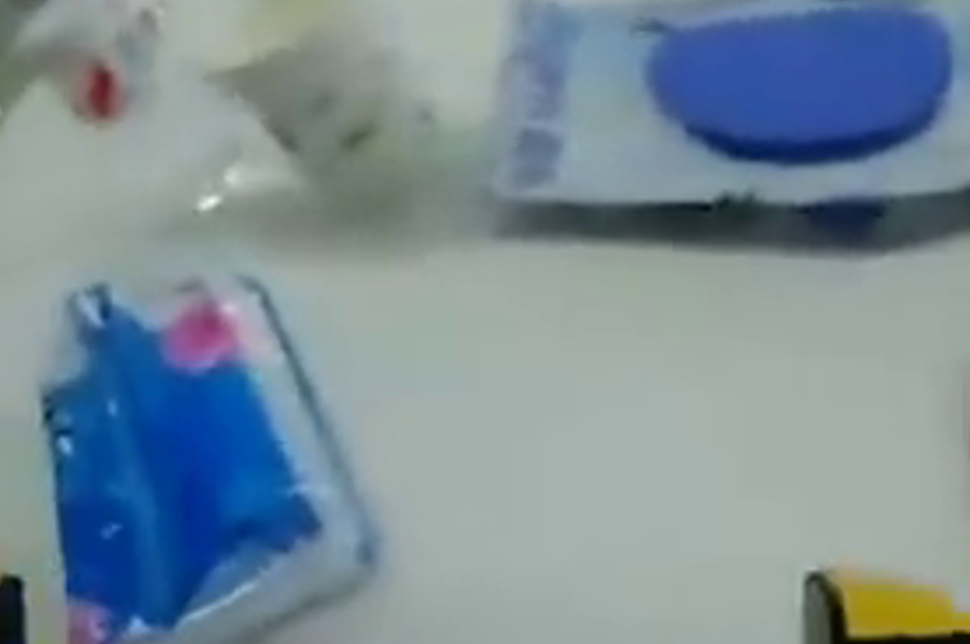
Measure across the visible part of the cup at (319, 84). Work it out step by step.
True size ≈ 4.7 cm
Edges: (258, 111), (393, 53)
Size in pixels = √((393 - 258)² + (111 - 53)²) = 147 px
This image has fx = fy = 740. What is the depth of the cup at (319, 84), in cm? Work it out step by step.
Depth = focal length × true size / size in pixels = 740 × 4.7 / 147 = 23.7 cm
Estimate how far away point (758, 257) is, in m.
0.191
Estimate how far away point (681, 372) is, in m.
0.182
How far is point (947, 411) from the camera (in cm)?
14.1
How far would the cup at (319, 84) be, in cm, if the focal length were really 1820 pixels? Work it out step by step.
Depth = focal length × true size / size in pixels = 1820 × 4.7 / 147 = 58.2 cm
